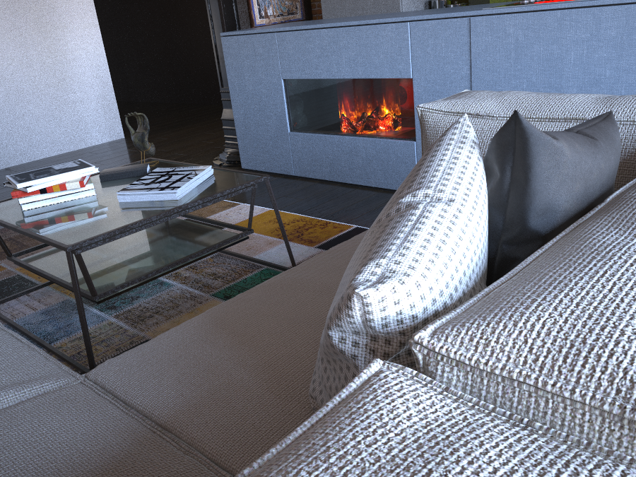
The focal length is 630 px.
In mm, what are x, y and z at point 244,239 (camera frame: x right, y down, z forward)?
(-265, 3, 2246)

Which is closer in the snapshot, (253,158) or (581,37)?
(581,37)

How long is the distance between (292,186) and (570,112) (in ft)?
7.08

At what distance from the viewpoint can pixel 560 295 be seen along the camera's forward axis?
0.60 meters

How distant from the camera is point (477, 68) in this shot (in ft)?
8.80

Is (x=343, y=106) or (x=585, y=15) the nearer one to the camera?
(x=585, y=15)

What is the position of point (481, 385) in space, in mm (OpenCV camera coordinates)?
(145, 130, 552)

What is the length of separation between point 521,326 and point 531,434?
13 centimetres

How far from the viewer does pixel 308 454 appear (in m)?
0.45

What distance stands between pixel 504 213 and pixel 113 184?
1767mm

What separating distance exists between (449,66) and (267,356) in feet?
6.75

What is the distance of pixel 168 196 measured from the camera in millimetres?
2040

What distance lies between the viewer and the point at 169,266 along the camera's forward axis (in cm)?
202

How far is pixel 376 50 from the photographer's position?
3009 millimetres

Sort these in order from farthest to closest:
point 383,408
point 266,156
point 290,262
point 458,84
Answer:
point 266,156, point 458,84, point 290,262, point 383,408

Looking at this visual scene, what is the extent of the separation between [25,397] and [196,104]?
6.50m

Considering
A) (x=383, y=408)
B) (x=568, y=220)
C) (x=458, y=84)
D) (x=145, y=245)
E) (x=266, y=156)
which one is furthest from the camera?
(x=266, y=156)

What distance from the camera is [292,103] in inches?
140

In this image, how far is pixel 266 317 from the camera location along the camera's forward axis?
4.01 feet

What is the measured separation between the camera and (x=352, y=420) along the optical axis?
48 cm

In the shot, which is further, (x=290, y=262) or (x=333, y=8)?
(x=333, y=8)

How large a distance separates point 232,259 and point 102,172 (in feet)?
2.00

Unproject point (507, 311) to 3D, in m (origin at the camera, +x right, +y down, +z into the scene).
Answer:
(0.18, 0.07, 0.59)
